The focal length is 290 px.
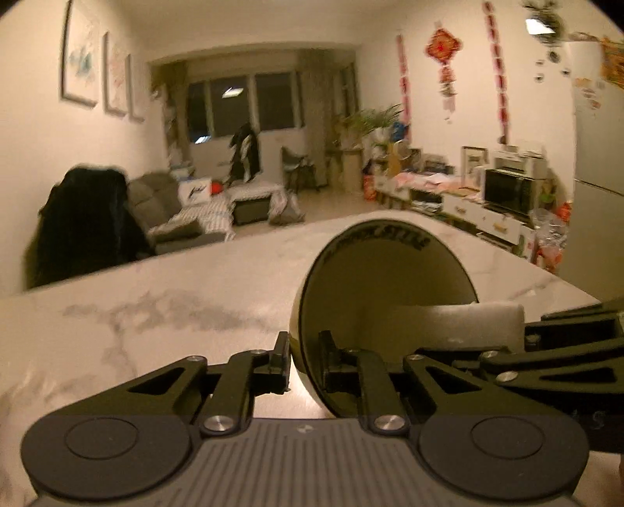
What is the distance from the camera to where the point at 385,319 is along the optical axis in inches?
6.38

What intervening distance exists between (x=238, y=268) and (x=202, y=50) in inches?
146.46

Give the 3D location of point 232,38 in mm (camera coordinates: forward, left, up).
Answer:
(2613, 898, 2854)

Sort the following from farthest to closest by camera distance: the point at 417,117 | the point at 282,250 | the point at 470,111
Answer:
the point at 417,117 → the point at 470,111 → the point at 282,250

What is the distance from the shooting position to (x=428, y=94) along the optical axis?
2.38 meters

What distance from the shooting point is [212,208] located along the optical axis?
94.80 inches

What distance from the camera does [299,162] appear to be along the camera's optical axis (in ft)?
13.20

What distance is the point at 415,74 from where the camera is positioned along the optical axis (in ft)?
7.93

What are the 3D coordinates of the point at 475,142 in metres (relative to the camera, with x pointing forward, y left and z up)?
(2.060, -1.499, 1.140)

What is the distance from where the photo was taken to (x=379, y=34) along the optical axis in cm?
266.6

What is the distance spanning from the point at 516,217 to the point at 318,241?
73.07 inches

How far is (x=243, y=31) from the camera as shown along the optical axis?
8.559 feet

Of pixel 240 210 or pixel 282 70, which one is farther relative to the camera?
pixel 282 70

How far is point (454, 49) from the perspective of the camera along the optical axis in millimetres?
1819

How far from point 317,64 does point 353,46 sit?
2.664ft

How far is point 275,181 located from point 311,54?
2220 mm

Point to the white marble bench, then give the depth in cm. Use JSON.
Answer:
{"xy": [176, 296], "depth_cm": 31.3}

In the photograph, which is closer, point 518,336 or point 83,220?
point 518,336

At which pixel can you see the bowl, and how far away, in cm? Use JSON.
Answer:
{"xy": [390, 296], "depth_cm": 16.4}
